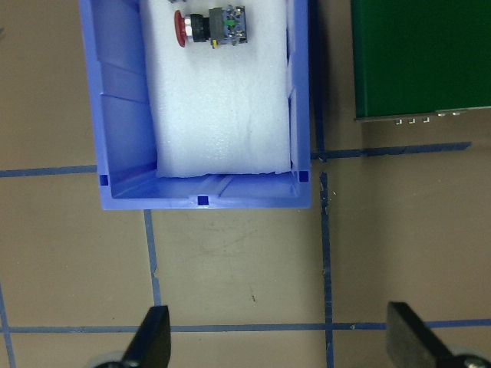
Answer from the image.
Relative to the gripper, the white foam is on the left.
Along the gripper's pointing direction, the white foam lies ahead of the fingertips by 0.28 metres.
Measured in the wrist cam image, the white foam's vertical distance from the end effector's aim line is 0.13 metres up.
